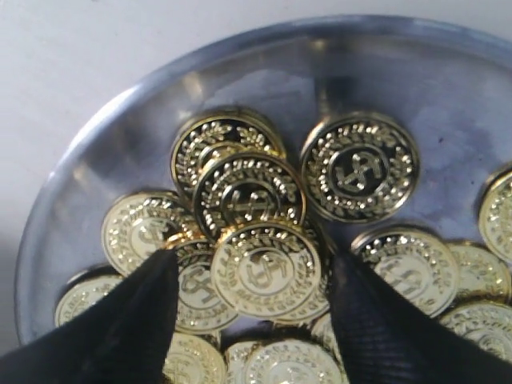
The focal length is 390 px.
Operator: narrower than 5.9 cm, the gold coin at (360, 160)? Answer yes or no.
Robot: yes
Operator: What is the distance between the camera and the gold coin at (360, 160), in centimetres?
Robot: 11.4 cm, roughly.
